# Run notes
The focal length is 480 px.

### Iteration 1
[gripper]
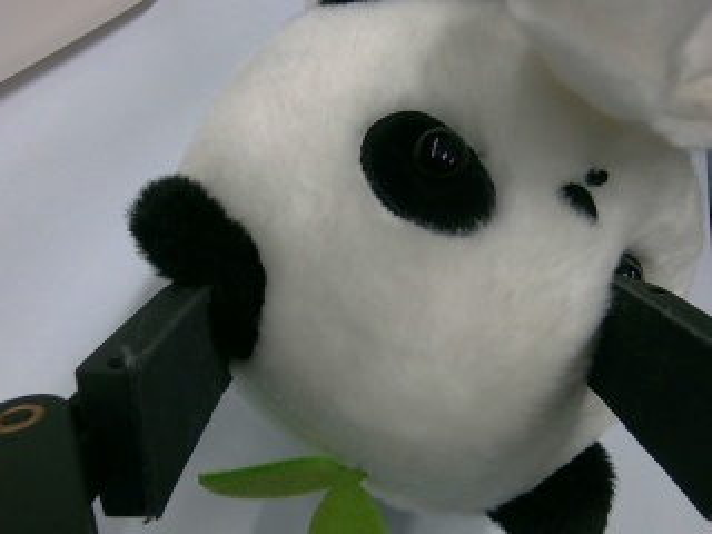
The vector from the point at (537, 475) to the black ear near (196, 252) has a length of 3 inches.

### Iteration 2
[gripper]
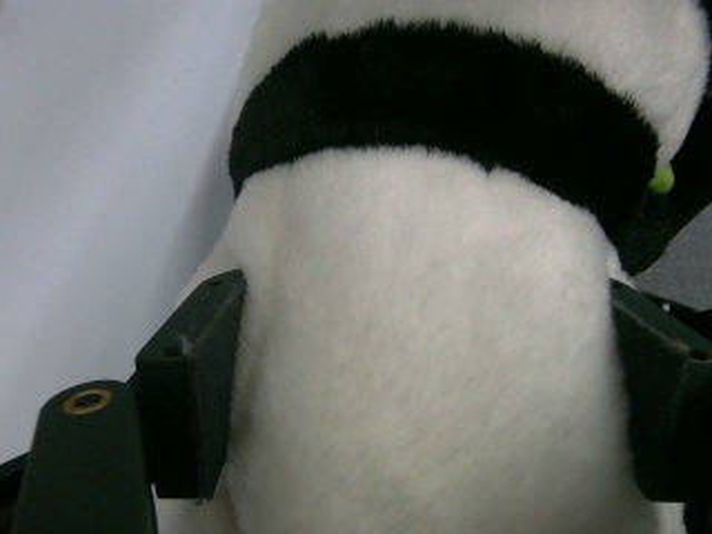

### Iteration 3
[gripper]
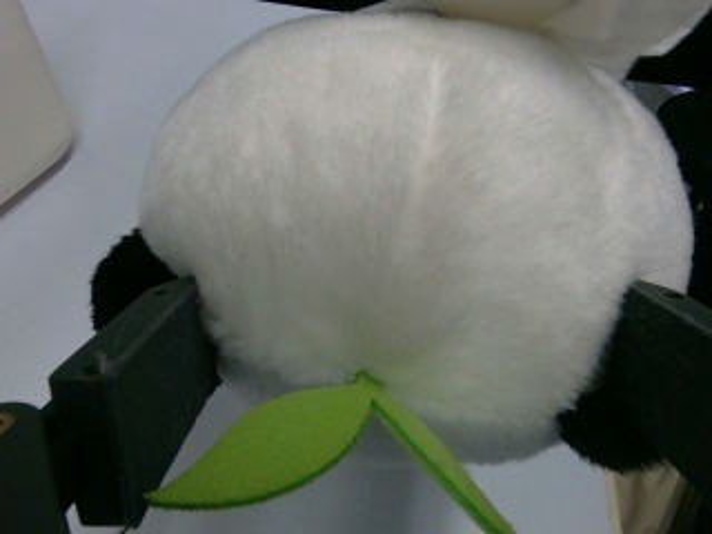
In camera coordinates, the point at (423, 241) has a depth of 3 inches.

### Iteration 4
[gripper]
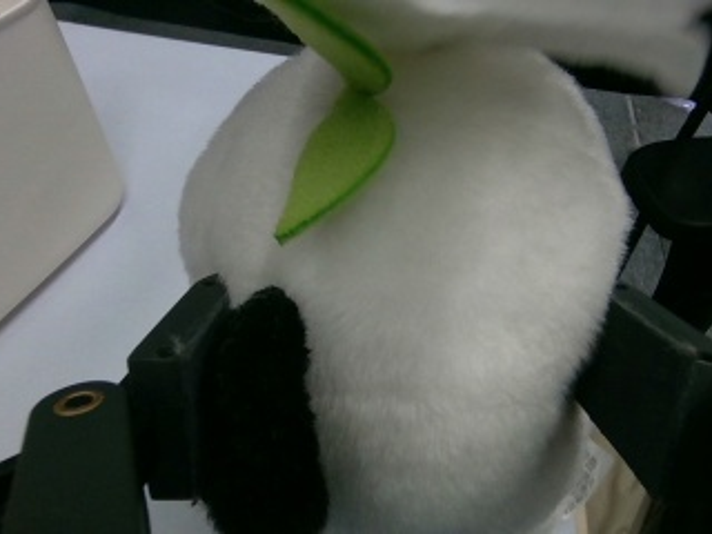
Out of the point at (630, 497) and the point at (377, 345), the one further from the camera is the point at (630, 497).
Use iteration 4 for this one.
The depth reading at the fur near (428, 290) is 3 inches.
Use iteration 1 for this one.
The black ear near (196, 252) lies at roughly 4 inches from the camera.

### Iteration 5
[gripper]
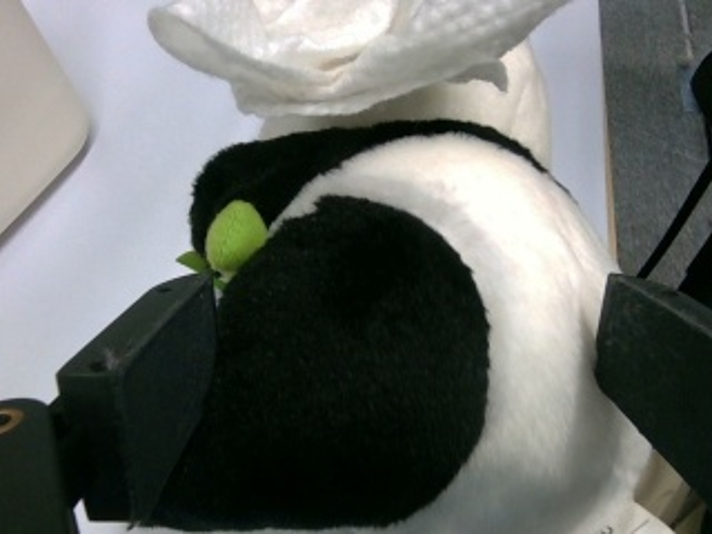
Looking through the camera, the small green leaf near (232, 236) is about 5 inches away.
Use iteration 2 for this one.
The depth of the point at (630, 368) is 3 inches.
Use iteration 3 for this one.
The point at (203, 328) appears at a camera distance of 4 inches.

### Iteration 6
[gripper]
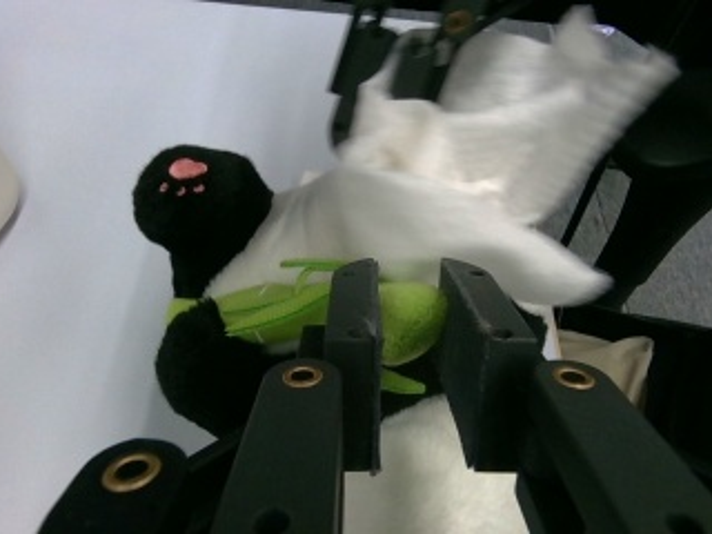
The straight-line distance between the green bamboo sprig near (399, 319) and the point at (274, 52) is 13 inches.
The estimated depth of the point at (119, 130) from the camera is 12 inches.
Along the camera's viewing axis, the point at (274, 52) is 14 inches out.
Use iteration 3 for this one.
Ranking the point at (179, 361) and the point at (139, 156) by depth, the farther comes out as the point at (139, 156).
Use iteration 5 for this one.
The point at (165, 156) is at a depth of 12 inches.
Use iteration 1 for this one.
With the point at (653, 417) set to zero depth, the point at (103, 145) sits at 5 inches.
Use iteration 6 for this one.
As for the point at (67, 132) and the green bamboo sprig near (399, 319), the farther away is the point at (67, 132).
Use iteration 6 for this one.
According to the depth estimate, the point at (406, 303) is 4 inches from the camera.
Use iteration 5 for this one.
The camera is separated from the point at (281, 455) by 4 inches.
